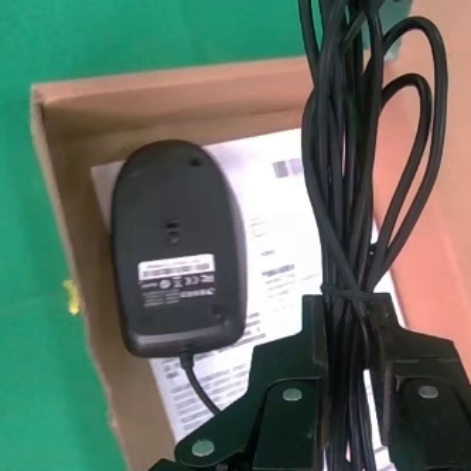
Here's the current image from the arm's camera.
Input: Suppose I mirror this picture across its vertical axis. Would the box at (91, 260) then appear on the right or left?
Output: right
Input: From the middle of the image, which direction, left or right, should a sideways sweep go so that it reaches the border having never met the box at (91, 260)?
Output: right
